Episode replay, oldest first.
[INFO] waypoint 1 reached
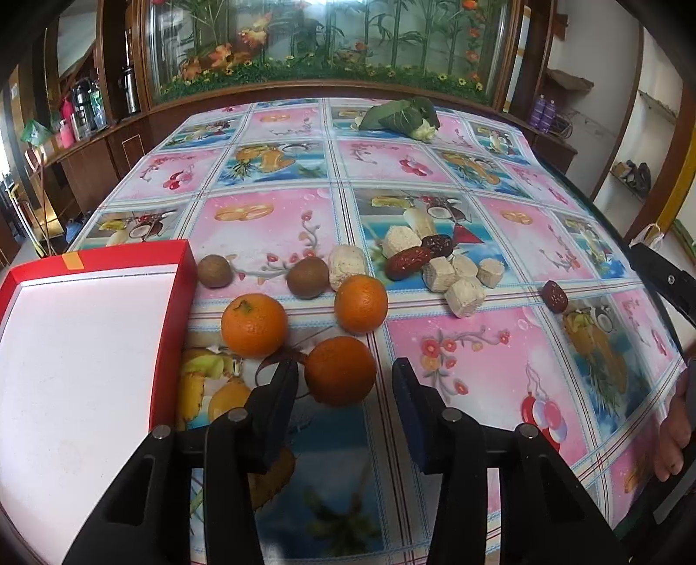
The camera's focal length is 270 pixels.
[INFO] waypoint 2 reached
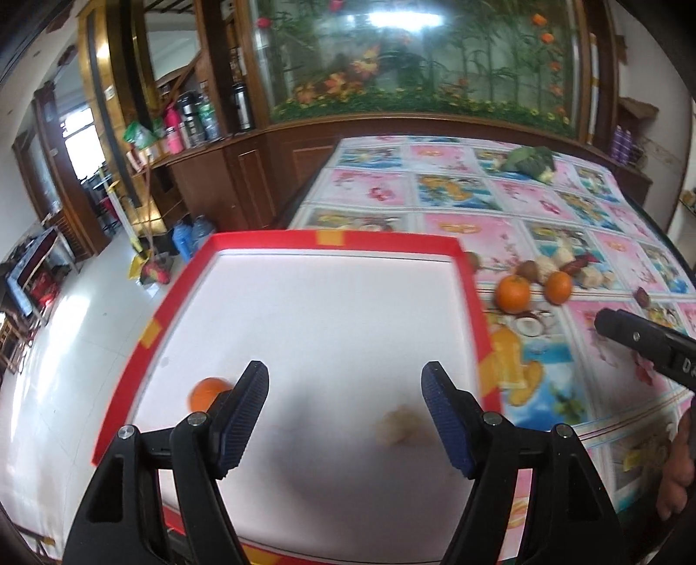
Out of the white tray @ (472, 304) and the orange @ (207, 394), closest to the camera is the orange.
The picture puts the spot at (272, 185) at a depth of 141.9 centimetres.
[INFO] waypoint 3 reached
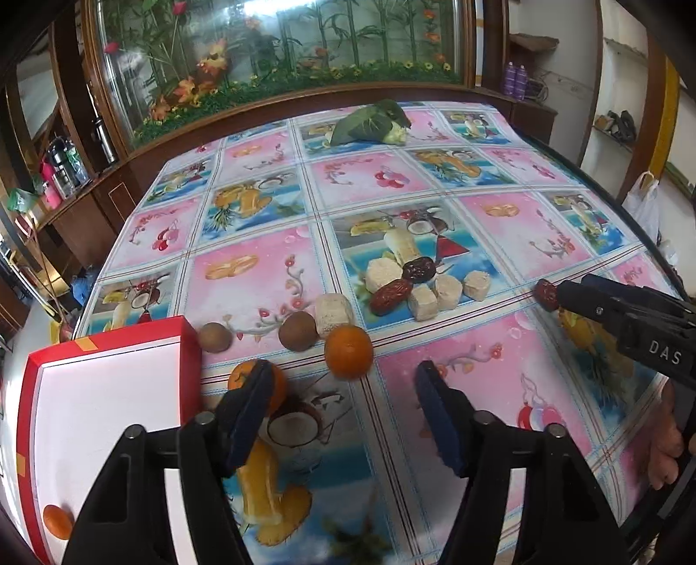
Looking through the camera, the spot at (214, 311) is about 20.1 centimetres away.
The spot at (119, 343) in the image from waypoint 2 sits 122.4 centimetres from the camera.
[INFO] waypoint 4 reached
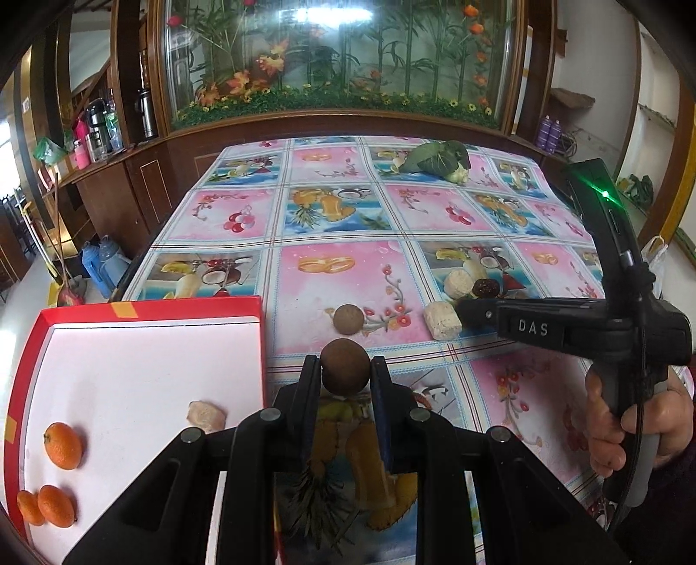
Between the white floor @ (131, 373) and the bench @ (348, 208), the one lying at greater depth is the bench.
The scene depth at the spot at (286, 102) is 98.9 centimetres.
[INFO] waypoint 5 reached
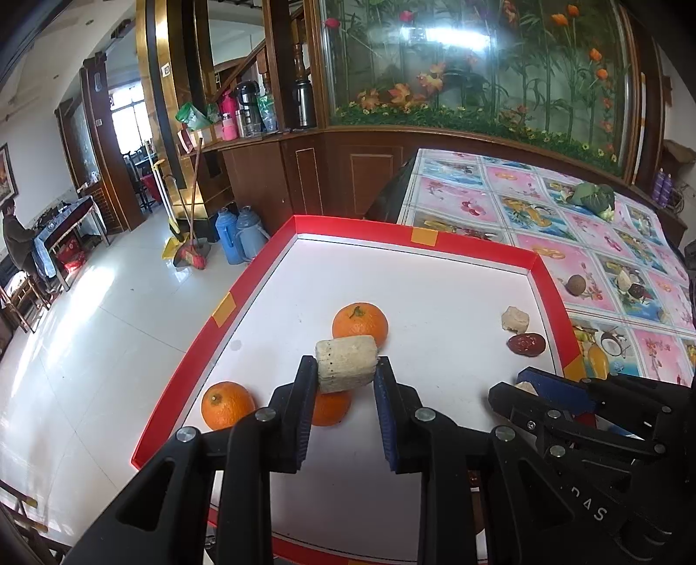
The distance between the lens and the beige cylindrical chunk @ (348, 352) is 11.2 centimetres.
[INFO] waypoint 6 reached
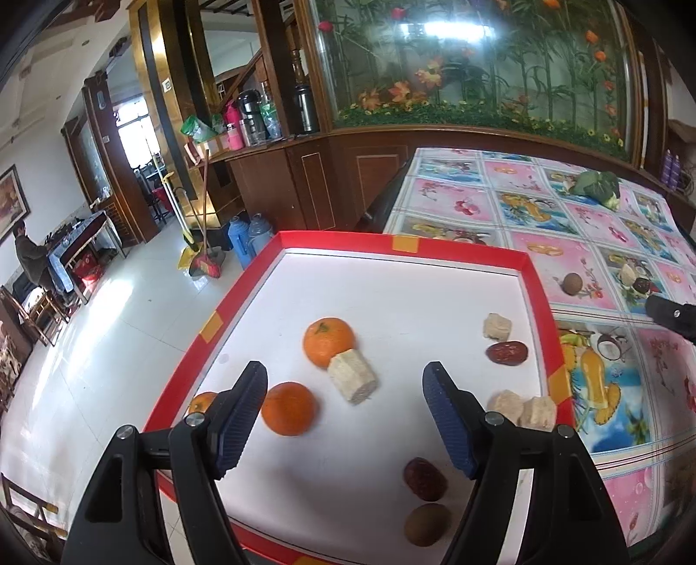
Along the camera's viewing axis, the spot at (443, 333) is 19.3 centimetres out.
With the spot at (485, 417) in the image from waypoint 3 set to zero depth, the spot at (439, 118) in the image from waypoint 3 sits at 35.6 centimetres.
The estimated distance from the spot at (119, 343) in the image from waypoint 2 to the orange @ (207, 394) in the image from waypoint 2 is 174.7 centimetres.
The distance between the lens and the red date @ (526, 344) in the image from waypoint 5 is 16.2 centimetres.
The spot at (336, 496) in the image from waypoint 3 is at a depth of 11.5 centimetres.
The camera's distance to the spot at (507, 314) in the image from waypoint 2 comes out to 20.4 centimetres.
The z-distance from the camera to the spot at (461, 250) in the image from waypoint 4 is 27.9 centimetres.
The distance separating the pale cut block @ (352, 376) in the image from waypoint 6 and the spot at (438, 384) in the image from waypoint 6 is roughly 6.6 centimetres.
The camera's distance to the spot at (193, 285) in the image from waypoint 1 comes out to 15.5 centimetres.
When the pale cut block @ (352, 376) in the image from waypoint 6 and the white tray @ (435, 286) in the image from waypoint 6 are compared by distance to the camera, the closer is the pale cut block.
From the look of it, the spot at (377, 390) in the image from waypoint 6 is 16.5 centimetres from the camera.
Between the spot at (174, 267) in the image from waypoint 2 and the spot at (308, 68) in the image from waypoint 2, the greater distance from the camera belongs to the spot at (174, 267) in the image from waypoint 2.
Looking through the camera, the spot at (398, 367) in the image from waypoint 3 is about 16.1 centimetres away.
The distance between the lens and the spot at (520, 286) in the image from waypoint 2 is 18.9 centimetres.
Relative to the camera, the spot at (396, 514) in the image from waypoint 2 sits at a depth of 11.1 centimetres.
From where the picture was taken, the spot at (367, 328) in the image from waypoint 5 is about 15.6 centimetres away.
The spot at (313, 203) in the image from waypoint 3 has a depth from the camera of 27.9 centimetres.
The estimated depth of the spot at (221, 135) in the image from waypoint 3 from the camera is 94.9 centimetres.
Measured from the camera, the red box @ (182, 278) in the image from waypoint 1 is 13.7 centimetres away.
